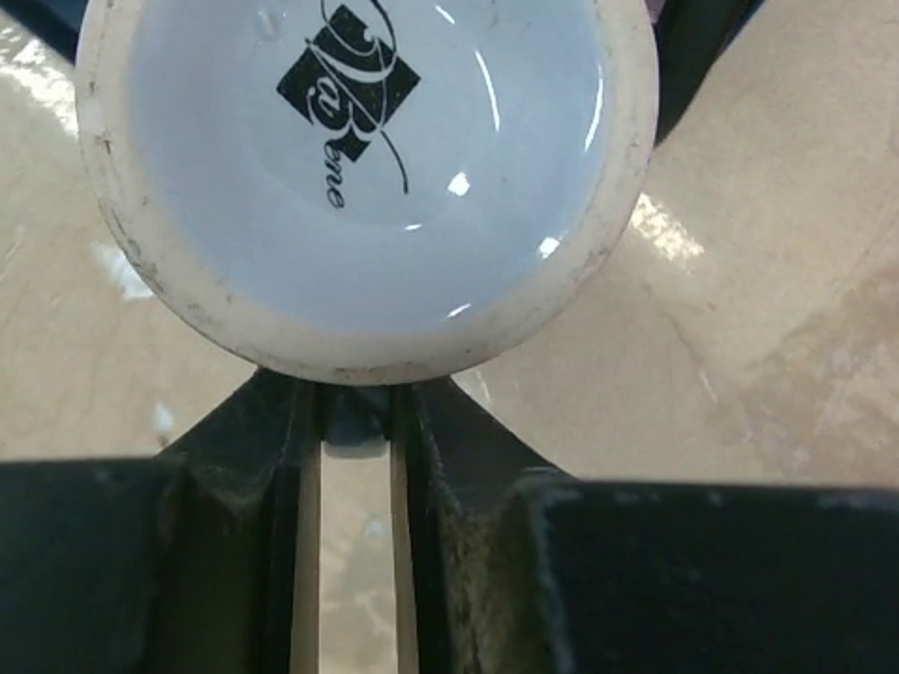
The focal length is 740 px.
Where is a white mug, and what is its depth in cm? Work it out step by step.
Pixel: (365, 87)
Edges: (77, 91), (655, 91)
Span in the image = 655 - 77 = 578 px
Actual span ≈ 6.7 cm
Distance = focal length · actual span / span in the image = 740 · 6.7 / 578 = 8.6 cm
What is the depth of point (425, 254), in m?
0.091
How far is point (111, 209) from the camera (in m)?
0.084
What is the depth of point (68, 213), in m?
0.217
